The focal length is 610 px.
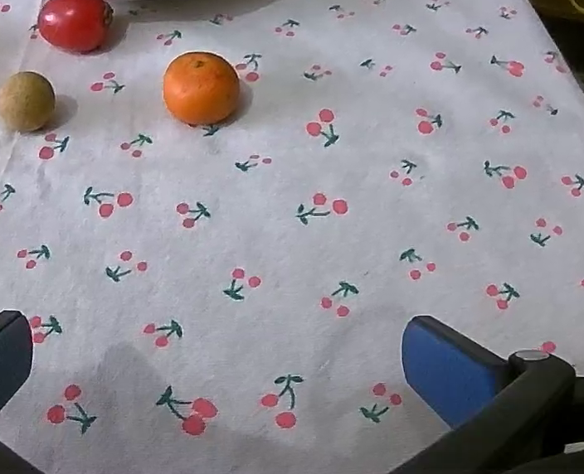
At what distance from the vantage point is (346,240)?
222 mm

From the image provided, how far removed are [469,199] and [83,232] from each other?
0.147 meters

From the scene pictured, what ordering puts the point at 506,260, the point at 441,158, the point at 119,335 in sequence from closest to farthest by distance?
1. the point at 119,335
2. the point at 506,260
3. the point at 441,158

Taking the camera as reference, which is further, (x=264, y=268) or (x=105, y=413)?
(x=264, y=268)

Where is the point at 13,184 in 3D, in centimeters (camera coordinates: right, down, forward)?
(-10.9, -1.9, 22.5)

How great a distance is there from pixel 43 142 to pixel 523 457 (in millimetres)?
223

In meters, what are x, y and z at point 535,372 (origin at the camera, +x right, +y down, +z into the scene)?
(0.038, 0.021, 0.089)

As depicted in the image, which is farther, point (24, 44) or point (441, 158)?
point (24, 44)

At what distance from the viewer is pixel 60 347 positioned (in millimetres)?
189

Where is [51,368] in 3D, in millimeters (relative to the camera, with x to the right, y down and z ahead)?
(-76, 44, 185)

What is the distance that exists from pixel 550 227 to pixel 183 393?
15.1cm

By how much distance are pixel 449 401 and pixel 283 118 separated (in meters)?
0.162

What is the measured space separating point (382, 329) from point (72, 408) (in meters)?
0.103

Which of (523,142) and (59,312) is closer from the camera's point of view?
(59,312)

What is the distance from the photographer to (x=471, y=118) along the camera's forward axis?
0.261 metres

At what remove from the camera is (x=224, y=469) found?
0.172m

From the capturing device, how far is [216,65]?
23.9 cm

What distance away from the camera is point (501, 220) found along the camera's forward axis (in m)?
0.230

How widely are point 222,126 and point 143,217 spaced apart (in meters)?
0.055

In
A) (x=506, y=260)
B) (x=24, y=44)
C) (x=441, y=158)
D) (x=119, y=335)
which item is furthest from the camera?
(x=24, y=44)

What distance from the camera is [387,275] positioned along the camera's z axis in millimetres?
215

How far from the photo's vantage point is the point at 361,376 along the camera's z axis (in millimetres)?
193

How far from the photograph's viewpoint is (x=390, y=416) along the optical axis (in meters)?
0.185
